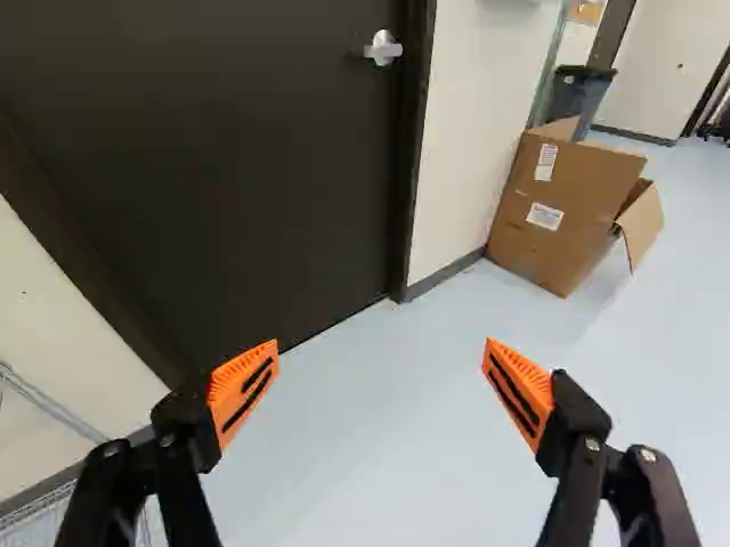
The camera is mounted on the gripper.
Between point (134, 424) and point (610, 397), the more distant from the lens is point (610, 397).
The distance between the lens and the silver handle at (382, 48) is 0.70 m.
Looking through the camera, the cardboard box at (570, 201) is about 1.20 m away.
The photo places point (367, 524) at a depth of 0.77 m.
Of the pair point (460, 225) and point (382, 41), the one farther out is point (460, 225).
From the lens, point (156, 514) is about 0.80 m away.
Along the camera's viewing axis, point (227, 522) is 0.77 m out.
